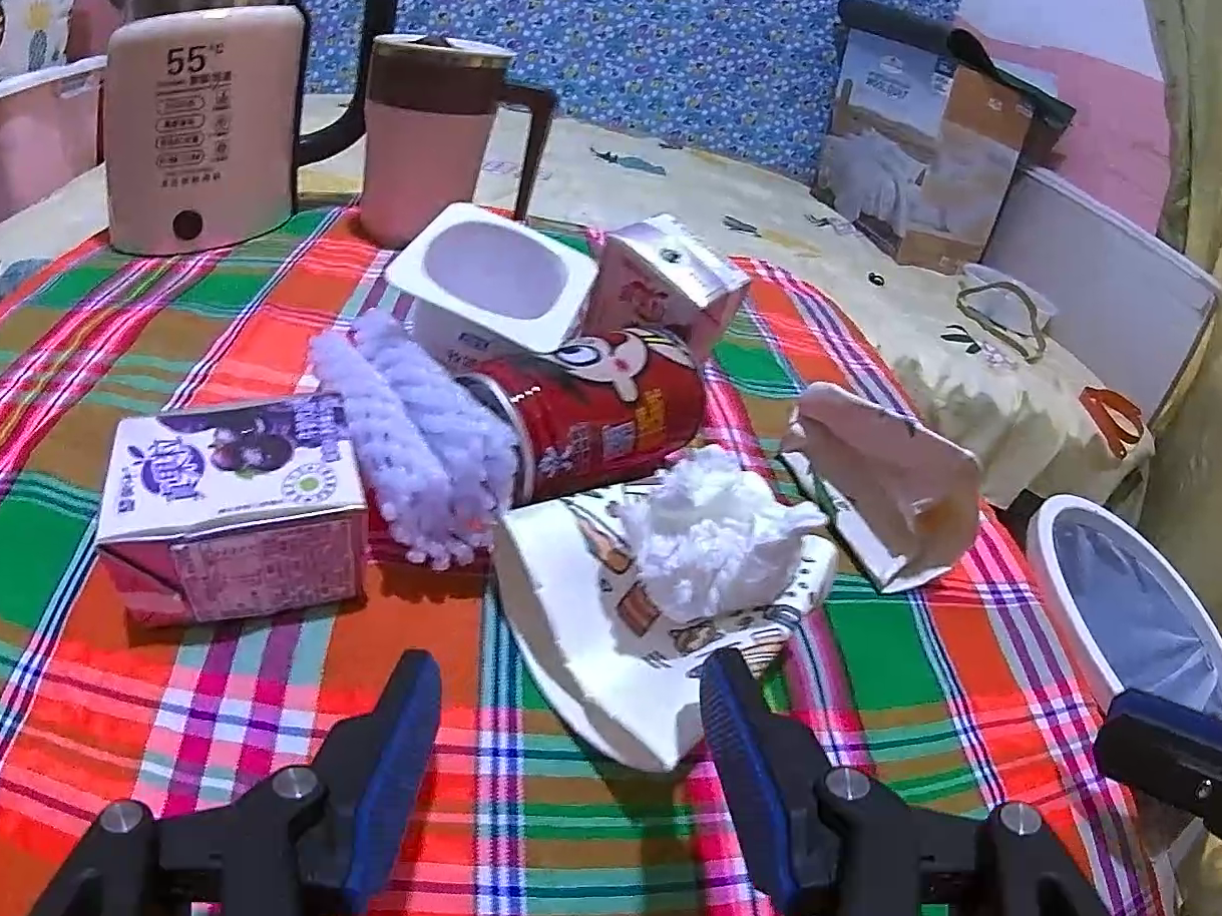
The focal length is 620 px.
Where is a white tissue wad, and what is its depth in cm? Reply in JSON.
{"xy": [712, 539], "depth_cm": 13.9}
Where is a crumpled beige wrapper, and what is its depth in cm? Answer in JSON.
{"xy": [896, 479], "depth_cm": 21.6}
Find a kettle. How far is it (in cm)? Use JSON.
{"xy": [207, 113], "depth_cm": 26.0}
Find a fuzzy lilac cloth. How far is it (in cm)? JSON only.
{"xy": [416, 436], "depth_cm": 16.4}
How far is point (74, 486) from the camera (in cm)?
16.4
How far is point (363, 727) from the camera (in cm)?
9.1
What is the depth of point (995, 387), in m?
0.672
